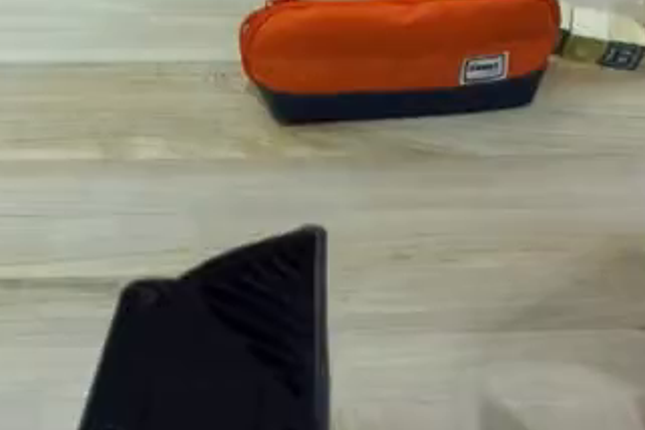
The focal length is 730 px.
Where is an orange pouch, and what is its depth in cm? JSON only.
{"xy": [428, 53], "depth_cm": 51.5}
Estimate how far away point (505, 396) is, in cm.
45.9
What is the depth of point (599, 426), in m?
0.452
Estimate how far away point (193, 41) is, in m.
0.597
